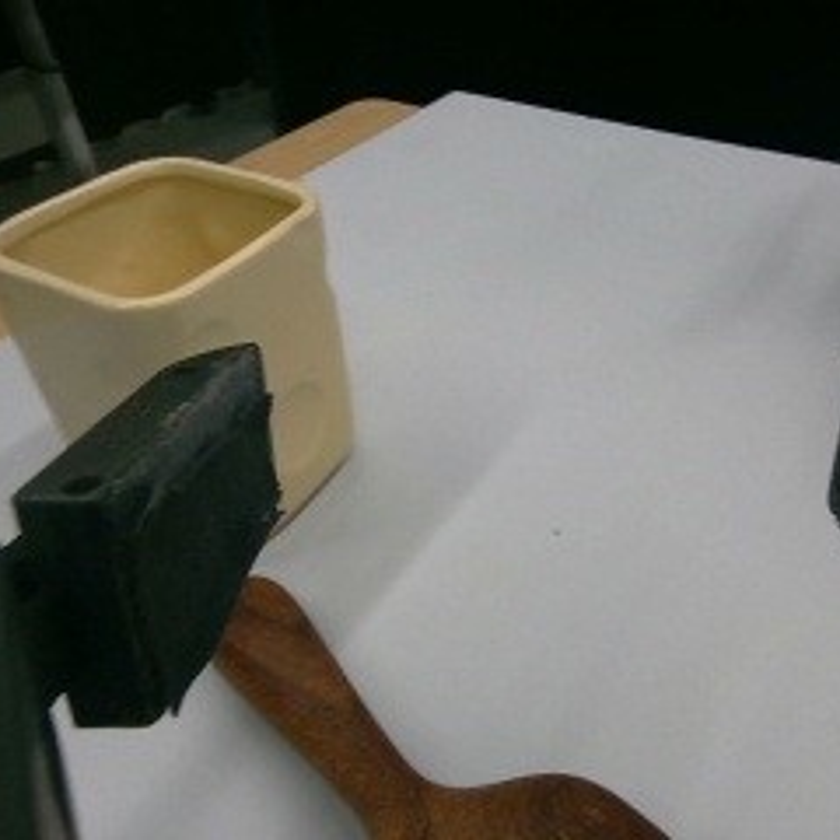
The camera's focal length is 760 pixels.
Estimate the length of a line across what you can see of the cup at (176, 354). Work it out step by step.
True size ≈ 9.9 cm
Endpoints: (54, 415), (327, 279)
Size in pixels = √((327 - 54)² + (415 - 279)²) = 305 px
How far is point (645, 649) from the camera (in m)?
0.250
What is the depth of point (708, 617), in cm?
25.8
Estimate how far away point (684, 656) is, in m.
0.248
